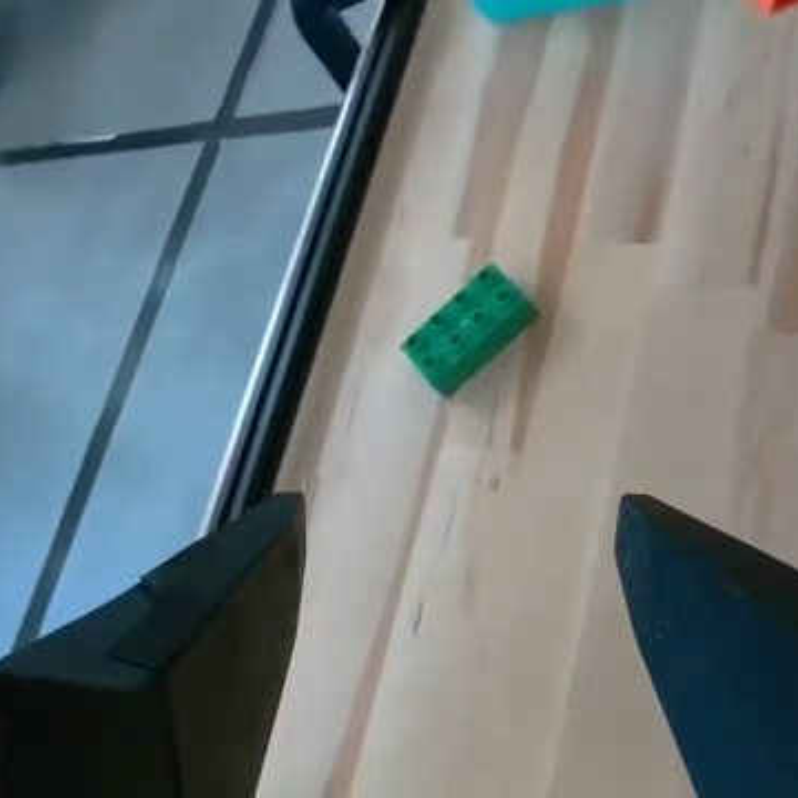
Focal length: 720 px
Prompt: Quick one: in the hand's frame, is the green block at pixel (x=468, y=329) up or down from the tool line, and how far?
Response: Down 3.1 cm.

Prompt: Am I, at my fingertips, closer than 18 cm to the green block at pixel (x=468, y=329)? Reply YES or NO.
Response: NO.

